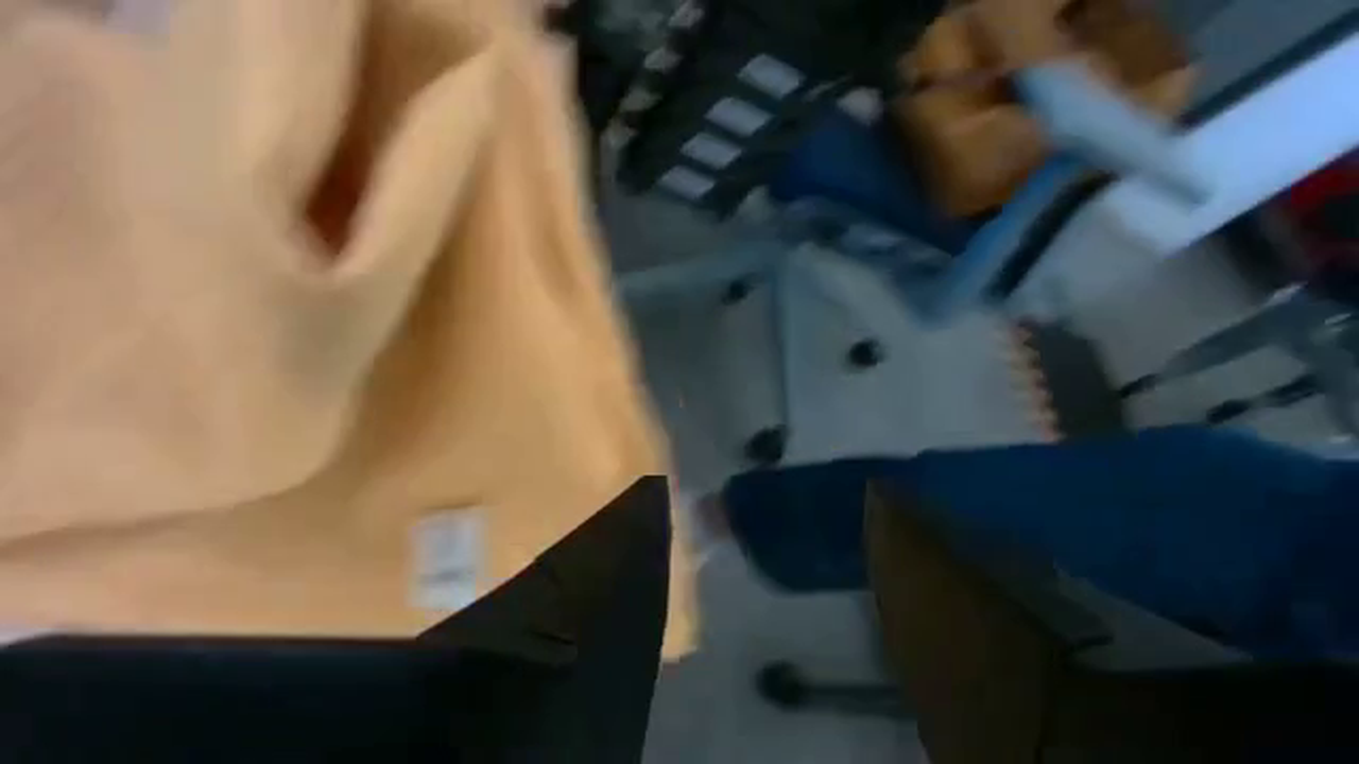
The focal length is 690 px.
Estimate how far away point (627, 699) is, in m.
0.07
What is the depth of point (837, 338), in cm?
153.9
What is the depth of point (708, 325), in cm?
138.4
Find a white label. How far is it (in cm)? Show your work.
Pixel: (767, 73)
Edges: (747, 63), (794, 87)
Apparent size = sqrt((794 - 747)^2 + (87 - 63)^2) = 53 px
Actual size ≈ 4.5 cm
Depth = focal length * actual size / apparent size = 690 * 4.5 / 53 = 58.6 cm
